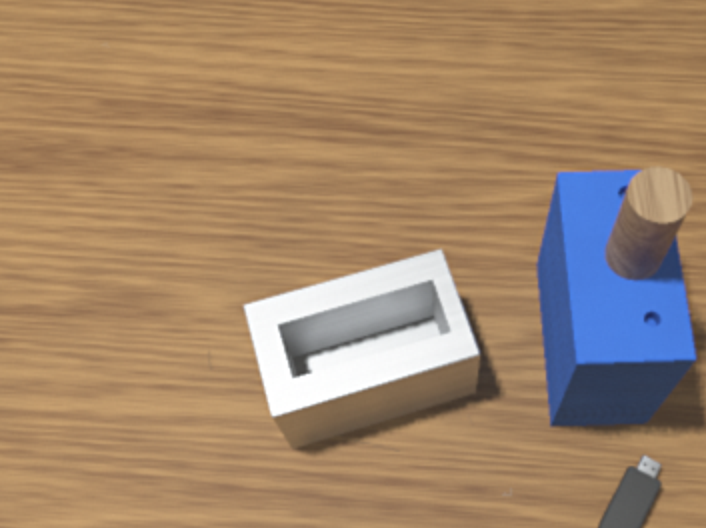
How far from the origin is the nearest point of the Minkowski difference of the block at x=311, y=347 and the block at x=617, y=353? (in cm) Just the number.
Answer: 2.9
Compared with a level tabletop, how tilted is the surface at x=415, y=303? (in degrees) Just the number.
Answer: 90
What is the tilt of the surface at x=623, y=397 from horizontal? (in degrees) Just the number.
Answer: 90
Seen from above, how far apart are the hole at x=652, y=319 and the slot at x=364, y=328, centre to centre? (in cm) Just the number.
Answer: 9.8
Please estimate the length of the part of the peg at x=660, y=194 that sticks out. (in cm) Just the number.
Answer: 3.8
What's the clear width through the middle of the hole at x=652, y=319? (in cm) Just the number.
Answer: 0.6
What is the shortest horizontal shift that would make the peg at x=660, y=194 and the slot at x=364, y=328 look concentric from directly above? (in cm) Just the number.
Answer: 9.4
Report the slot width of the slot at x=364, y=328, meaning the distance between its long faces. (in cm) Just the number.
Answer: 2.3
